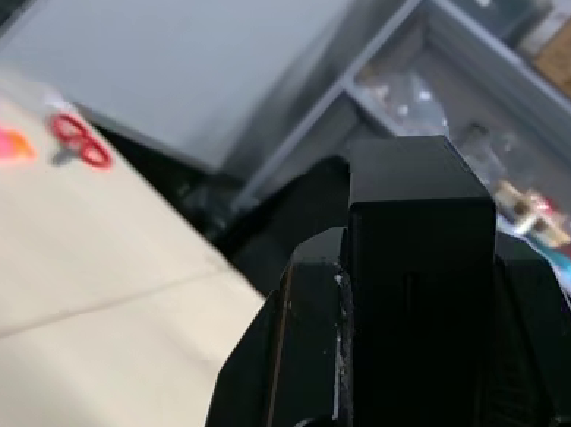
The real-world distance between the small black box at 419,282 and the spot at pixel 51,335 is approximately 35.9 cm.
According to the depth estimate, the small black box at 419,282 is 7.9 cm from the camera.
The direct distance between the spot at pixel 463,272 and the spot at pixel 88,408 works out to 33.1 cm.
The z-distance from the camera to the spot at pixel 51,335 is 38.9 cm.
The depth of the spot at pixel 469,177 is 8.6 cm.
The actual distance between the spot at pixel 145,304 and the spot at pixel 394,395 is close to 46.2 cm.
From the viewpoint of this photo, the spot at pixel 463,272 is 7.8 cm away.
